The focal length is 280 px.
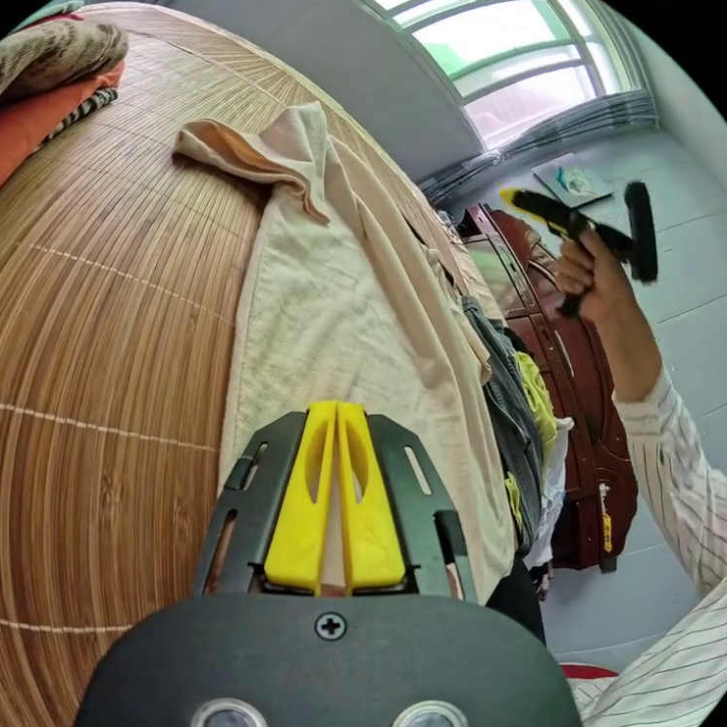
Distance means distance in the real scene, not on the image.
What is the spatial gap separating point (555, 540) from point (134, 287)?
188.2 centimetres

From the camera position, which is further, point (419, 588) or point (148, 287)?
point (148, 287)

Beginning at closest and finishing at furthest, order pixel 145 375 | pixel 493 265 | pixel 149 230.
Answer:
pixel 145 375, pixel 149 230, pixel 493 265

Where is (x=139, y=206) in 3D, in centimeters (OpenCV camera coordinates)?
(-13.3, -10.6, 12.3)

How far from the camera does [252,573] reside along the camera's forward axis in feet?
0.163

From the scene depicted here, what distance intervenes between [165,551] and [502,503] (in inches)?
24.50

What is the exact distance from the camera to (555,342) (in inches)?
59.34

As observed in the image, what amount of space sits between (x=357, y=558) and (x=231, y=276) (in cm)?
17.2

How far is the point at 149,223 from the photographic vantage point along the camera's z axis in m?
0.126

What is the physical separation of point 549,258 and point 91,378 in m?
2.489

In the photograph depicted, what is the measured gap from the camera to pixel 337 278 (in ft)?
0.893

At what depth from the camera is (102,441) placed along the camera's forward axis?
0.072 m

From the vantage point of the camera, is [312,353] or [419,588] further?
[312,353]

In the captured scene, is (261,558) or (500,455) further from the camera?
(500,455)

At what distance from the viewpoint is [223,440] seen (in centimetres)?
11.6

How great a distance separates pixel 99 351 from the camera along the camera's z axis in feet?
0.273

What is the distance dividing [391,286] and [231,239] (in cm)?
23.4

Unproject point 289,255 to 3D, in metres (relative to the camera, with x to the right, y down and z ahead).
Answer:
(-0.059, -0.092, 0.221)

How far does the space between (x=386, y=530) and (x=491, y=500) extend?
0.478 m

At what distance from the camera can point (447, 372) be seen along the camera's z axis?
1.255 feet

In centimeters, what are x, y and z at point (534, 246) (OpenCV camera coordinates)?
(135.7, -96.3, 192.1)

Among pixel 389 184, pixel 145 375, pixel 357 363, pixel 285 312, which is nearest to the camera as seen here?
pixel 145 375

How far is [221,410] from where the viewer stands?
4.81 inches
